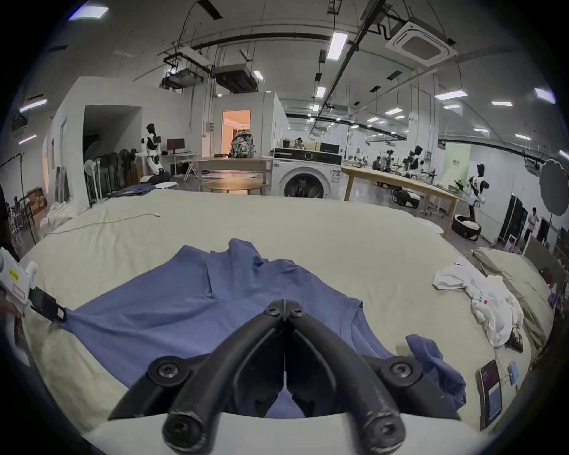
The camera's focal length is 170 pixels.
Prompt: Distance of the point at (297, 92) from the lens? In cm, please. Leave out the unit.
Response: 656.1

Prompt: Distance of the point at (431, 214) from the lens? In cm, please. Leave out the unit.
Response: 311.2

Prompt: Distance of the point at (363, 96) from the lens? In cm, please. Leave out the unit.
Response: 632.8

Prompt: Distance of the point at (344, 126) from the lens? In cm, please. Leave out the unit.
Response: 669.0

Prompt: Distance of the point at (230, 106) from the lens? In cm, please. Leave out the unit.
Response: 509.2

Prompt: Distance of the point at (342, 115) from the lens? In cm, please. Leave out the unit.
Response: 687.3

